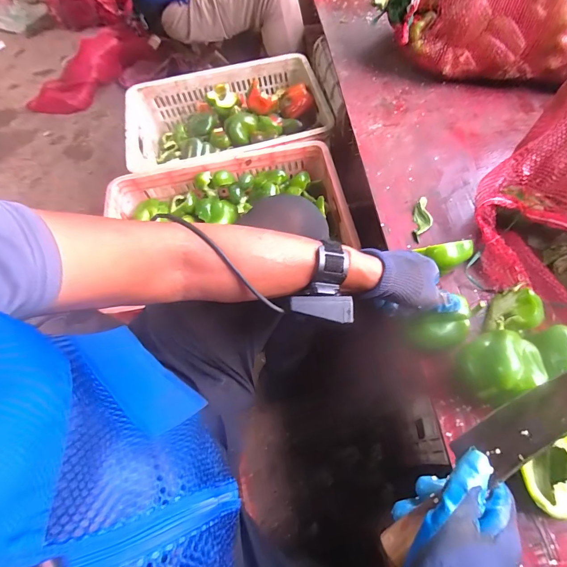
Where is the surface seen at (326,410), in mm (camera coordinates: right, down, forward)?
(103, 292, 762)

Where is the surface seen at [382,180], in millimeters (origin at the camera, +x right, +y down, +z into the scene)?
(192, -195, 622)

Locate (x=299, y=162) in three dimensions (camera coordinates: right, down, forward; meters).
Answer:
(0.046, -0.301, 0.839)

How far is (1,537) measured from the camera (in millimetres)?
188

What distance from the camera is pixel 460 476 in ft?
0.853

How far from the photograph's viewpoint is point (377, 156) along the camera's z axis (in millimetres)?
656

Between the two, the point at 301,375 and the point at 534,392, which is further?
the point at 301,375

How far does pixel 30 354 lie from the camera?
228 millimetres

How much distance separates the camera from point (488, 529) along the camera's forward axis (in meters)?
0.240

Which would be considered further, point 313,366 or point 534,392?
point 313,366

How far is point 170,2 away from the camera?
41.03 inches

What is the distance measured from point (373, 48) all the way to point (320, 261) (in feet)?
2.531

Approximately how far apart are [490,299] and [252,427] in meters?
0.567

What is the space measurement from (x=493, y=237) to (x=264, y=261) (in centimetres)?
37.6

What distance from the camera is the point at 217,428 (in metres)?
0.438

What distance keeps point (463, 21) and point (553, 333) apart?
63.4 cm

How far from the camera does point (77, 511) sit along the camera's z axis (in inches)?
9.07

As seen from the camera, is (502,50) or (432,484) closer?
(432,484)

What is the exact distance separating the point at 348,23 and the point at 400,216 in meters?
0.676

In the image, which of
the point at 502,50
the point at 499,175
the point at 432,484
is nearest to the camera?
the point at 432,484

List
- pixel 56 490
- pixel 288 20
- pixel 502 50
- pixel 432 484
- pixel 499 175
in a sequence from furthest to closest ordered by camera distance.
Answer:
pixel 288 20 > pixel 502 50 > pixel 499 175 > pixel 432 484 > pixel 56 490

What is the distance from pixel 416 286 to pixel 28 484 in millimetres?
362

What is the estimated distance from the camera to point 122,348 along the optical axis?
40.6 centimetres
